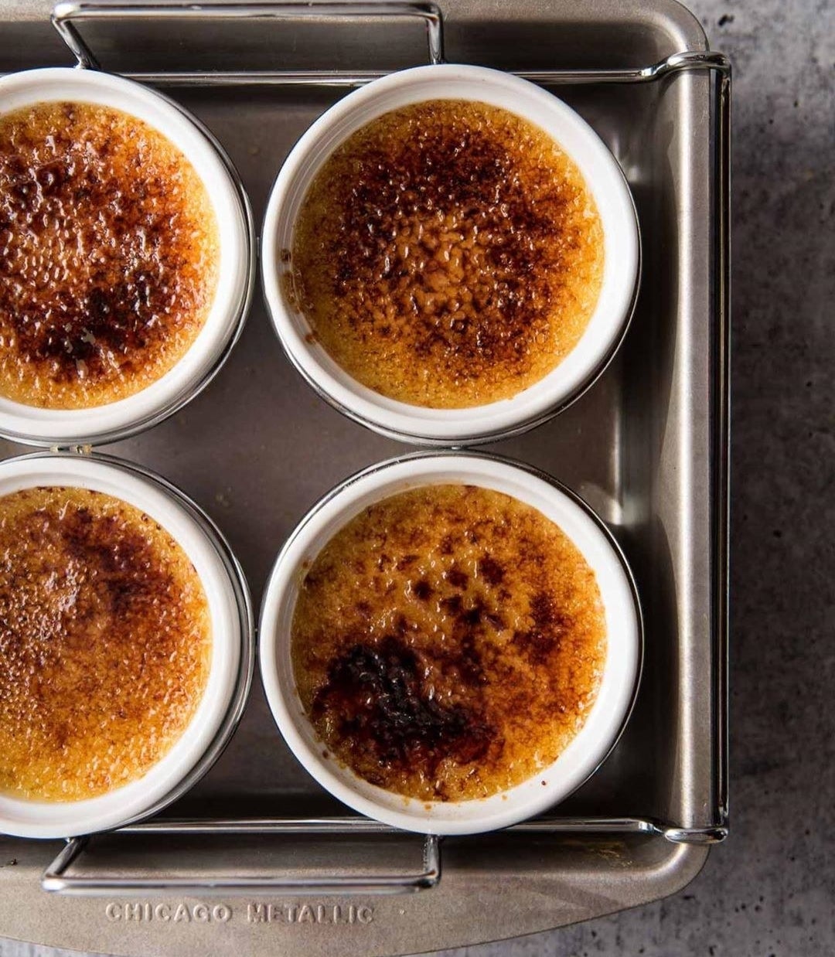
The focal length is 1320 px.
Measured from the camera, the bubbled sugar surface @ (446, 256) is 12.5 inches away.
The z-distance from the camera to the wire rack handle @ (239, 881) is 12.1 inches.
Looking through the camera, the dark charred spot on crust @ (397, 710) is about 12.6 inches away.
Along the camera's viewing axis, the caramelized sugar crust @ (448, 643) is 12.6 inches out.
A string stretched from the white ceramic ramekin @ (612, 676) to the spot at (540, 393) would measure 2.8 inches.
